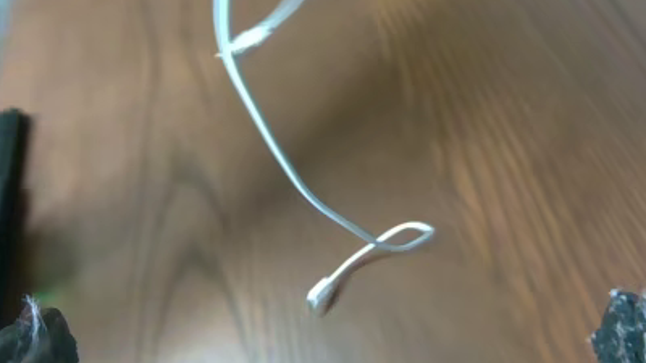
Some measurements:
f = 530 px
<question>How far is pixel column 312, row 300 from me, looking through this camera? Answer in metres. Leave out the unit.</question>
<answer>0.390</answer>
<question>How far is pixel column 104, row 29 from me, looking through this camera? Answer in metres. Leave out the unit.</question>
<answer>0.641</answer>
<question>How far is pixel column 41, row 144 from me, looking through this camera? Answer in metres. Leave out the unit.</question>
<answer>0.551</answer>
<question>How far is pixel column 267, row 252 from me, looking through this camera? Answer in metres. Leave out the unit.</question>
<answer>0.420</answer>
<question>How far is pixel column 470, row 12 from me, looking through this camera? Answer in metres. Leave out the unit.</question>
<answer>0.521</answer>
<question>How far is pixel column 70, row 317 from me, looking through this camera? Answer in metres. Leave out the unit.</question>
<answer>0.427</answer>
